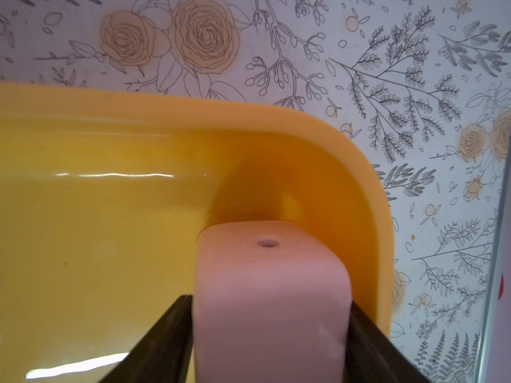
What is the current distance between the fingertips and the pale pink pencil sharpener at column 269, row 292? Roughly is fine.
roughly 3cm

